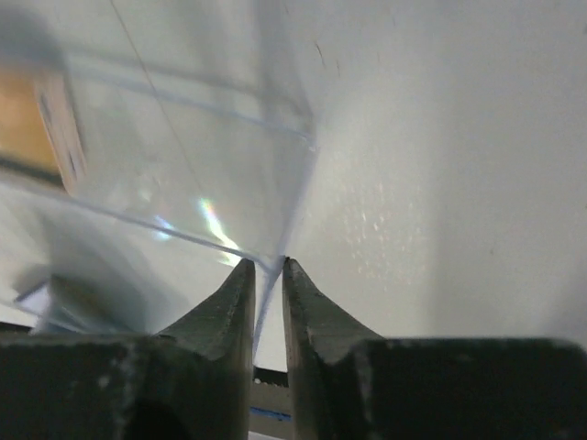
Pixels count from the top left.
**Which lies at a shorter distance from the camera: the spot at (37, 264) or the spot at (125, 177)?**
The spot at (125, 177).

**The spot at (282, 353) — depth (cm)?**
Roughly 27.7cm.

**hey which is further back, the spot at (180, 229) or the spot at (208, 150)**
The spot at (180, 229).

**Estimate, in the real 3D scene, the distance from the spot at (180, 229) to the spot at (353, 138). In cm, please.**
Roughly 10.9cm.

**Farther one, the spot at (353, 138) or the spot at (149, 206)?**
The spot at (149, 206).

